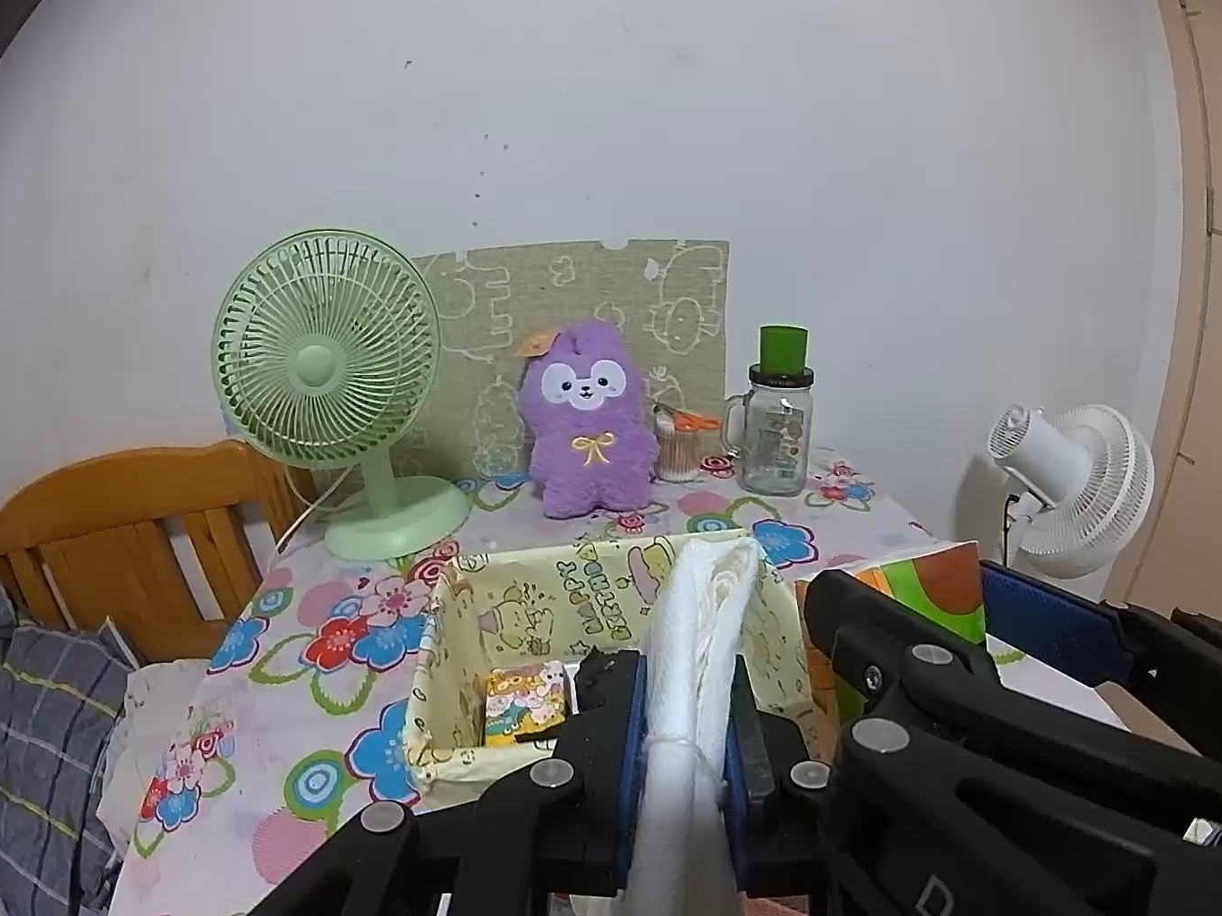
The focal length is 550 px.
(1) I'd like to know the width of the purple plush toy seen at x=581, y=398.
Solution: That'd be about 0.124 metres.
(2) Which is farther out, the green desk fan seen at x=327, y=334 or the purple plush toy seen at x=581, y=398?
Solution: Farther: the purple plush toy
